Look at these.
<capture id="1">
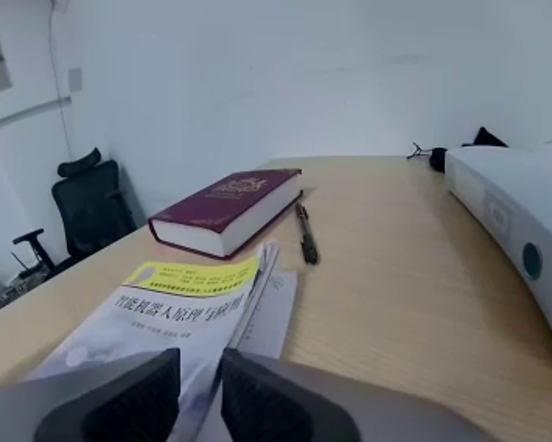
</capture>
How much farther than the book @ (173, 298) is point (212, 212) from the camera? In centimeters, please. 10.1 cm
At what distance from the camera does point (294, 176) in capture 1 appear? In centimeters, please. 39.0 cm
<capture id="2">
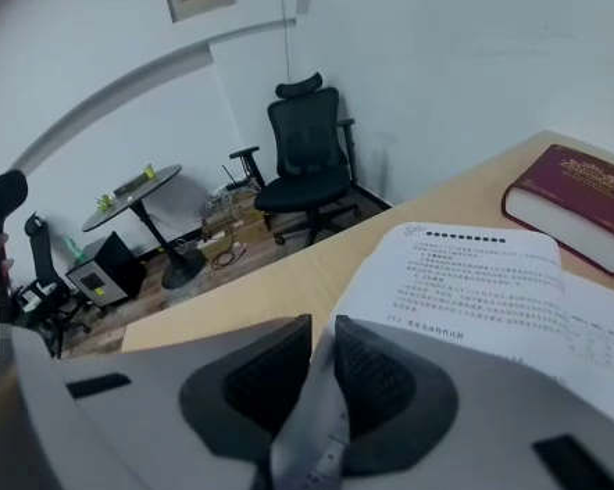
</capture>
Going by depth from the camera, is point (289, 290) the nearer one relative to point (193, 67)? yep
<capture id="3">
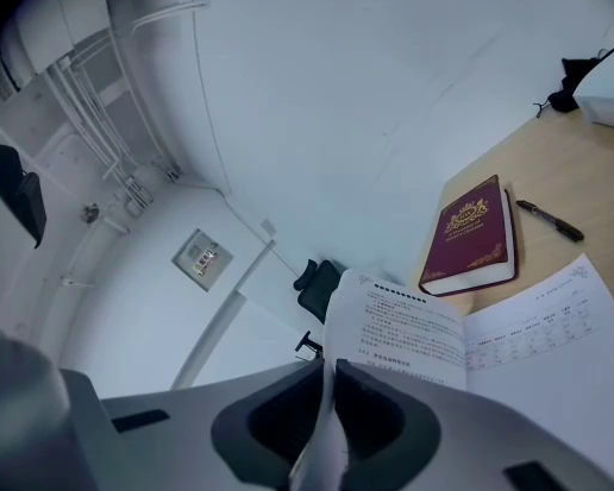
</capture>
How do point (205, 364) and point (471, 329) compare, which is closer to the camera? point (471, 329)
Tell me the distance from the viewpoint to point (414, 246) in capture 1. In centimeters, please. 24.9 cm
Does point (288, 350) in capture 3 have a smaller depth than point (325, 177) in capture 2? nope
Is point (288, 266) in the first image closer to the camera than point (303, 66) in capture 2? yep
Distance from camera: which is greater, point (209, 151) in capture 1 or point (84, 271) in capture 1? point (209, 151) in capture 1
